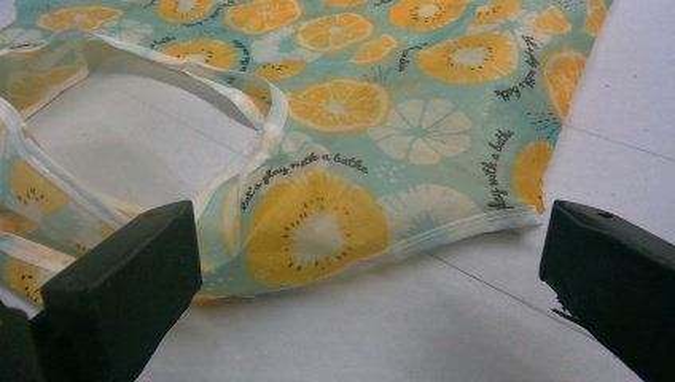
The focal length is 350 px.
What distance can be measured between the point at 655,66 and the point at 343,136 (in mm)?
175

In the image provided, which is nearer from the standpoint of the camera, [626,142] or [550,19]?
[626,142]

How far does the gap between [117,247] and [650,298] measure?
0.10m

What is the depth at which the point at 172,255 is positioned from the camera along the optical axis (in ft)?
0.25

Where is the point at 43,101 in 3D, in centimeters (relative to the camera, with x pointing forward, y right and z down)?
(20.7, -17.7, -5.4)

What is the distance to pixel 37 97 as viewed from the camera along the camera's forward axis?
206 mm

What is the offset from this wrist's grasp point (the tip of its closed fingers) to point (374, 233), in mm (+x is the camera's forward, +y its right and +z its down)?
(6, 4, 8)

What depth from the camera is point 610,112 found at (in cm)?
16.7

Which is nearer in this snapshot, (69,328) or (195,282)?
(69,328)

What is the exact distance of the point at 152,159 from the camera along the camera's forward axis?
174 mm

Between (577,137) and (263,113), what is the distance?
0.15 metres

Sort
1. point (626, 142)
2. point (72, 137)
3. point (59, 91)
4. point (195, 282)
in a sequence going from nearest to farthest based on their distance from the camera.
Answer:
point (195, 282), point (626, 142), point (72, 137), point (59, 91)

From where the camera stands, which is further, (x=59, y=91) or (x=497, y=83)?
(x=59, y=91)

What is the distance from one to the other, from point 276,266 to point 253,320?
2.5 cm

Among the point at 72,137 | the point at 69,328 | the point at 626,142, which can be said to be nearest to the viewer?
the point at 69,328

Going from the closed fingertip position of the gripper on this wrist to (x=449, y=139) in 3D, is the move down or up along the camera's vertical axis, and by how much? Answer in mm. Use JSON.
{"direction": "up", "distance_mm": 28}

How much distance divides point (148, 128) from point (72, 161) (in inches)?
1.62

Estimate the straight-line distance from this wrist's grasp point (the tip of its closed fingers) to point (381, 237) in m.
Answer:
0.01

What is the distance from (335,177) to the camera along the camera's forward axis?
0.12 metres

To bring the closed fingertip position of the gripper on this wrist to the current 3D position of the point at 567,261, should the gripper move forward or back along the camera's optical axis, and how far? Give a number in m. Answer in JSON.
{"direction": "back", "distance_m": 0.033}

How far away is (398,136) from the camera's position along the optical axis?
0.15m

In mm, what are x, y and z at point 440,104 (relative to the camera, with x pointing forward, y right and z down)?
(157, 47, -39)

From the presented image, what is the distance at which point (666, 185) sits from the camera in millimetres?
143

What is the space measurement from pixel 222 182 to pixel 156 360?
0.232 ft

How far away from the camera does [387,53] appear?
0.639 ft

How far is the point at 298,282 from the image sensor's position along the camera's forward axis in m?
0.12

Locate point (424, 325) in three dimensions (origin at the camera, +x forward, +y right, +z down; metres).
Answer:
(0.120, 0.030, 0.047)
